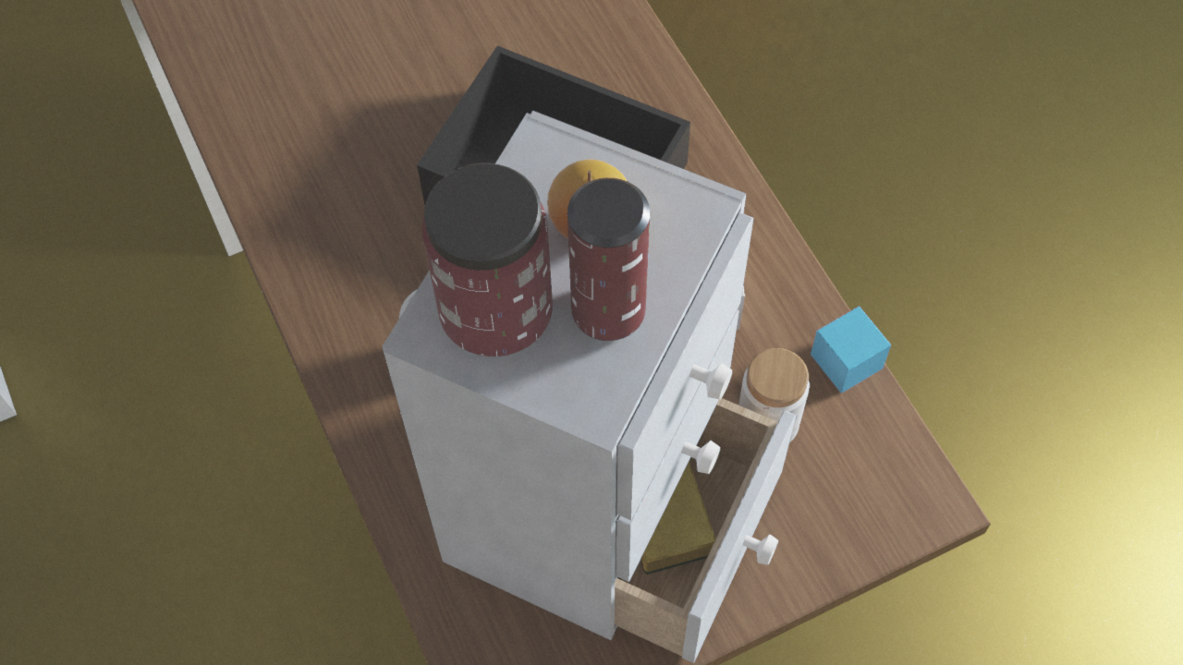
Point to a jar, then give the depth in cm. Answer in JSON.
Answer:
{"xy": [489, 259], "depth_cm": 95.0}

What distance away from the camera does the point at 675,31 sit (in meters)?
2.909

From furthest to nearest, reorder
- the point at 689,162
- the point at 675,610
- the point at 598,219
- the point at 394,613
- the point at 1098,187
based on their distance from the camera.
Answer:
the point at 1098,187
the point at 394,613
the point at 689,162
the point at 675,610
the point at 598,219

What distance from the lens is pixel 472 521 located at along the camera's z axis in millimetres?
1298

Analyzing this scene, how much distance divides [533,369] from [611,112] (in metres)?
0.641

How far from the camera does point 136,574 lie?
239.6 centimetres

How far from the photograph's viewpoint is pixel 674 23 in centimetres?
291.9

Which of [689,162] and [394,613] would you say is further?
[394,613]

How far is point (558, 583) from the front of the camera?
4.373 feet

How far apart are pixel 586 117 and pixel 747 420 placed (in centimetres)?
44.8

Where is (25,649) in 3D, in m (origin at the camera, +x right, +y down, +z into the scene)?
(-0.878, 0.492, 2.339)

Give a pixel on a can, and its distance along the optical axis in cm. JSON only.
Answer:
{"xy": [608, 258], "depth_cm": 96.5}

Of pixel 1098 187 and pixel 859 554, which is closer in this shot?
pixel 859 554

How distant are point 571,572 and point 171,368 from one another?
146.7 cm

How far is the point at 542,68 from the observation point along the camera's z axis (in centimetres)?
163.3

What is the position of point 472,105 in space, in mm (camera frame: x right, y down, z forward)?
(-129, -246, 1633)

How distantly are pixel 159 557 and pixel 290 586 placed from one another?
0.220 m

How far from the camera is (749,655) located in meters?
2.324

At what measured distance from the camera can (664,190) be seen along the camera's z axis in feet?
3.704
